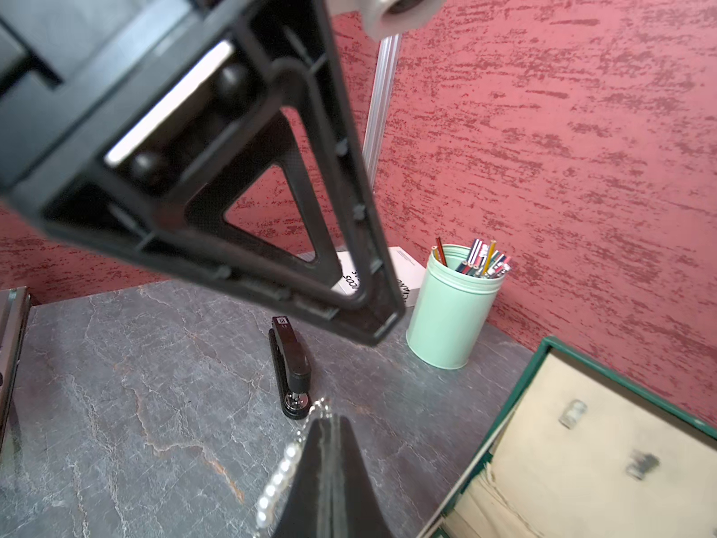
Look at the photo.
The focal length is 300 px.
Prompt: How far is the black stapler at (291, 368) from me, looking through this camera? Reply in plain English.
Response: In this image, the depth of the black stapler at (291, 368) is roughly 35.6 cm.

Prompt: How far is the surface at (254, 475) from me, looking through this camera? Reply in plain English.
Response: In this image, the depth of the surface at (254, 475) is roughly 30.9 cm.

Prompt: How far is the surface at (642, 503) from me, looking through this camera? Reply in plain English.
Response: In this image, the depth of the surface at (642, 503) is roughly 21.7 cm.

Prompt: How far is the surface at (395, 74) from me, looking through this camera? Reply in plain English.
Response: In this image, the depth of the surface at (395, 74) is roughly 72.0 cm.

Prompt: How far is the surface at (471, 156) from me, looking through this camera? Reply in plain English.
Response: In this image, the depth of the surface at (471, 156) is roughly 62.6 cm.

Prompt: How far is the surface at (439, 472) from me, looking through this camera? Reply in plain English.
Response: In this image, the depth of the surface at (439, 472) is roughly 35.6 cm.

